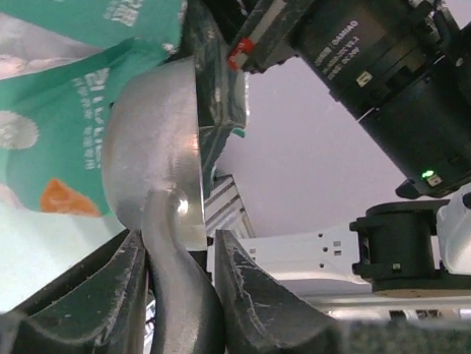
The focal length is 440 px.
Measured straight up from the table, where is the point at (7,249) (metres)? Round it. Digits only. 0.00
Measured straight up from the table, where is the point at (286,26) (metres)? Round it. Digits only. 0.43
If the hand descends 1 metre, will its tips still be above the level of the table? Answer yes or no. no
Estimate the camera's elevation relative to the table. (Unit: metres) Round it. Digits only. 0.51
